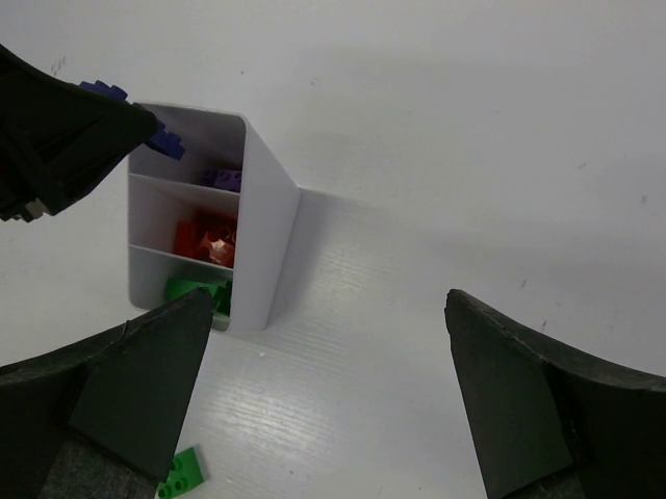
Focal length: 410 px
Distance from the fingertips to the green lego near [185, 477]: 11 inches.
Measured along the approach axis, the fingertips are short of the white three-compartment tray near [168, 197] by 7 inches.
The TCP must translate sideways to align with the white three-compartment tray, by 6 inches left.
